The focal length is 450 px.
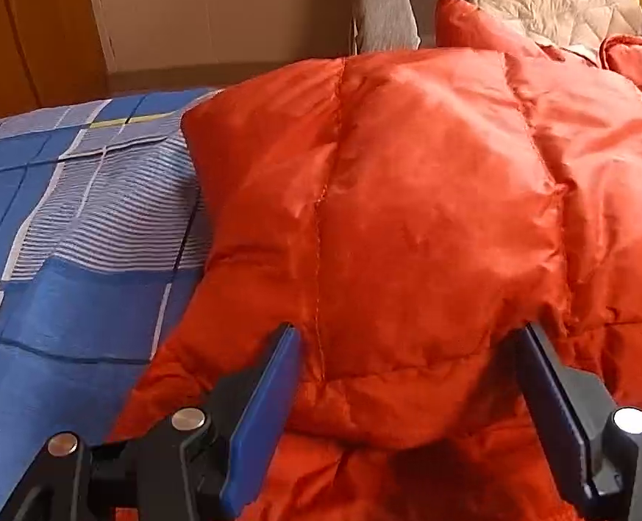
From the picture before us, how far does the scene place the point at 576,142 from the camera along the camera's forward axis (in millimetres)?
129

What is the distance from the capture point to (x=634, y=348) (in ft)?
0.35

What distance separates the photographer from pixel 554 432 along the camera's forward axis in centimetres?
7.9

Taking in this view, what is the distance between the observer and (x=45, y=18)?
0.96m

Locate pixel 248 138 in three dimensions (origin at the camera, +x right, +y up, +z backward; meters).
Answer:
(-0.028, 0.044, -0.162)

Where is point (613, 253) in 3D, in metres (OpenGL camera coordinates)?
(0.080, 0.001, -0.107)

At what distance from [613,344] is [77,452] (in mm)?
134

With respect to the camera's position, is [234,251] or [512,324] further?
[234,251]

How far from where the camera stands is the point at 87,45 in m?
1.20

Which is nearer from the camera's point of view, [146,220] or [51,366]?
[51,366]

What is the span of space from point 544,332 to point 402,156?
65 millimetres

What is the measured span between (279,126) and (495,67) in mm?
88

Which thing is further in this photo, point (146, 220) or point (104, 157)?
point (104, 157)

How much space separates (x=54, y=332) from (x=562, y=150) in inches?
9.54

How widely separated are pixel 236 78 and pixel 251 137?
1.31m

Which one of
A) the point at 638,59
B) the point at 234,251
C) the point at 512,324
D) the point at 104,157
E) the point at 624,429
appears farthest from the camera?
the point at 104,157

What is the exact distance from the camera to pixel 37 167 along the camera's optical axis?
11.69 inches

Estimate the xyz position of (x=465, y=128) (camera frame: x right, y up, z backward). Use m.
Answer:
(0.044, 0.041, -0.131)

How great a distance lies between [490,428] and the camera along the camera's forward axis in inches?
4.95

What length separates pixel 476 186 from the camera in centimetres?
12.2

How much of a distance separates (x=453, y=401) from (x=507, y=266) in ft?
0.13

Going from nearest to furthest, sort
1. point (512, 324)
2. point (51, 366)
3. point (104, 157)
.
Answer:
point (512, 324) → point (51, 366) → point (104, 157)

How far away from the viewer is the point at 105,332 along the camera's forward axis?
204 millimetres
